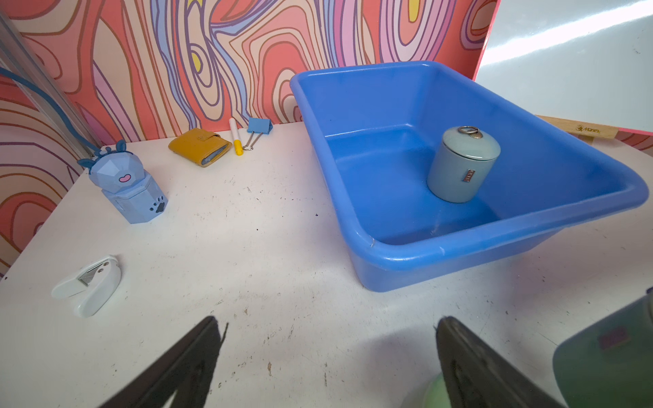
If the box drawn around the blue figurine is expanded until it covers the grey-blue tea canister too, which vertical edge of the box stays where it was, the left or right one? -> left
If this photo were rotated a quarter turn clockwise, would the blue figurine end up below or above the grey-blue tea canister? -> above
